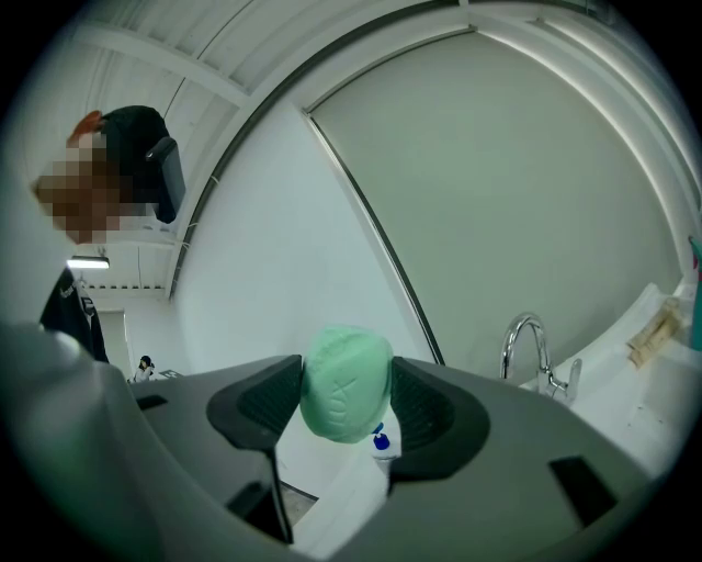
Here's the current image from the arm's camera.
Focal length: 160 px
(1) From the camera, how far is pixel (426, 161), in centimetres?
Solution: Somewhere near 56.1 cm.
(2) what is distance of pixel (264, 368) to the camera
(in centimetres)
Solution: 6.4 cm or so.
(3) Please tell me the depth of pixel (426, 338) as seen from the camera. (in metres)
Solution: Somewhere near 0.563 m.
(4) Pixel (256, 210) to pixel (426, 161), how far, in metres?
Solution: Somewhere around 0.845 m.
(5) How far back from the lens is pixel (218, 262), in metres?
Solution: I'd say 1.019 m.
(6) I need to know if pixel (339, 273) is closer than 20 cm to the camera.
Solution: no
